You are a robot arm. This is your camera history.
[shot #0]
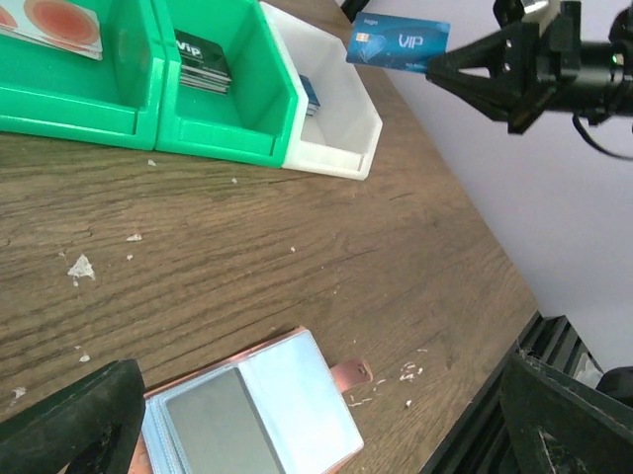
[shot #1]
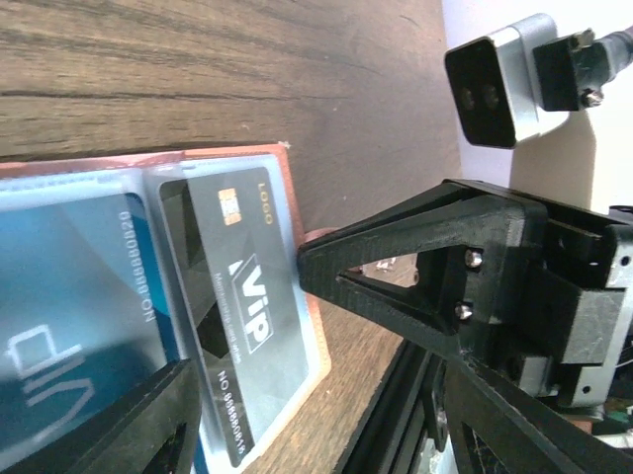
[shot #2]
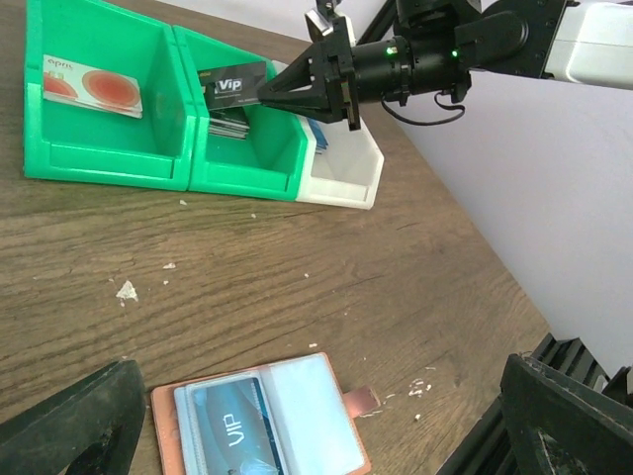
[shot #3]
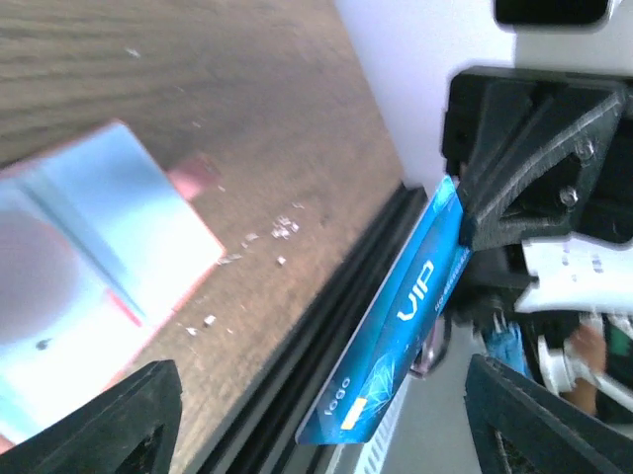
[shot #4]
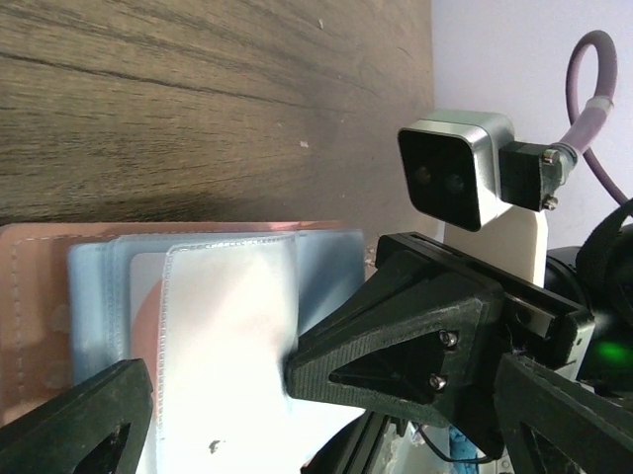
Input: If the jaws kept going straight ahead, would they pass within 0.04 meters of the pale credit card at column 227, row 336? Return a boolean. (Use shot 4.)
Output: true
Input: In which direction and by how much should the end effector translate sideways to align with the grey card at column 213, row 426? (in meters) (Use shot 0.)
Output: Approximately 0.067 meters left.
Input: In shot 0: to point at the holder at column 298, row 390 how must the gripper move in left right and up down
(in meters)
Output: 0.017 meters left and 0.145 meters down should do it.
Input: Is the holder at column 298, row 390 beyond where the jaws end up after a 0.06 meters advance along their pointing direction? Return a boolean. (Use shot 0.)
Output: true
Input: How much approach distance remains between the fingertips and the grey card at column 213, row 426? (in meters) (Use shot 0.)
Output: 0.096 meters more.
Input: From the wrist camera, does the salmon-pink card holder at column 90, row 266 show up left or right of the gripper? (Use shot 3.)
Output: Left, no doubt.
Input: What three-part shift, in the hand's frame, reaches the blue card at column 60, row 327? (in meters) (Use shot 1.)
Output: 0.051 meters left, 0.025 meters up and 0.012 meters back to get there.
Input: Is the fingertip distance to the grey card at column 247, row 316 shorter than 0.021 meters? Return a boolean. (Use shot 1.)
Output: false
